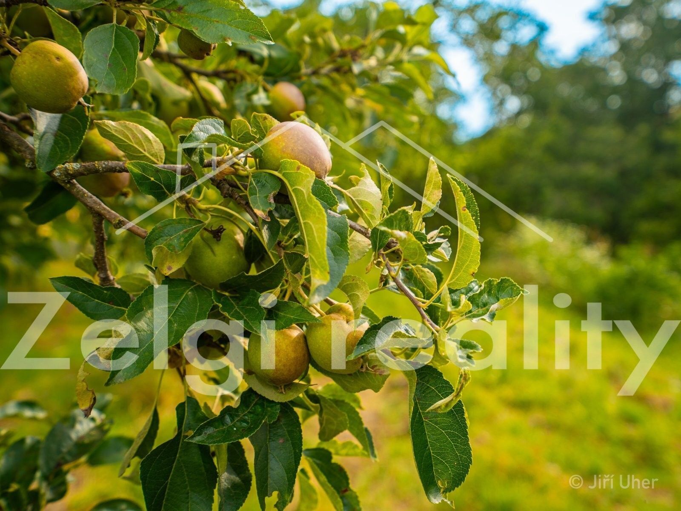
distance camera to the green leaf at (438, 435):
39.3 cm
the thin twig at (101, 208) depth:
43.0 cm
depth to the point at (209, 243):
43.2 cm
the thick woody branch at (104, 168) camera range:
40.8 cm
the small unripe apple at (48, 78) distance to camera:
40.2 cm
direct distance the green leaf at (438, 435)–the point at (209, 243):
19.2 cm
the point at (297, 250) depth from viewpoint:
40.1 cm
